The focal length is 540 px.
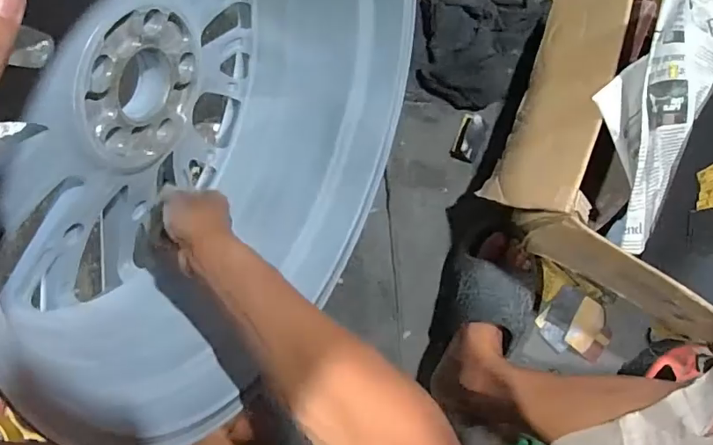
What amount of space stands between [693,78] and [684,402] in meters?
0.38

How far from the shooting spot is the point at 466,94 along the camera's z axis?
69.8cm

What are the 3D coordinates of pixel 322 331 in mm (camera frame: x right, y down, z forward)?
(-24, 78, 383)

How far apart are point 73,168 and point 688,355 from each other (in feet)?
2.58

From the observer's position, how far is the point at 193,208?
1.475ft

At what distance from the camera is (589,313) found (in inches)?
27.55

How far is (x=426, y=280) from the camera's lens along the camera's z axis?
712mm

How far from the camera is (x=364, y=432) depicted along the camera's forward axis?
345mm

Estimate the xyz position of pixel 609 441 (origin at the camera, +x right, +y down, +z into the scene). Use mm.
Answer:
(206, 161, 366)

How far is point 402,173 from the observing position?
71.6 centimetres

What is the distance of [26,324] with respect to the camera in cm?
39.6

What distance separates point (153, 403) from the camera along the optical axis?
15.10 inches

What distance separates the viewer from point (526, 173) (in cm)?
58.5

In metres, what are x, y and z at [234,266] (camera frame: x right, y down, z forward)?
(-0.096, 0.034, 0.415)
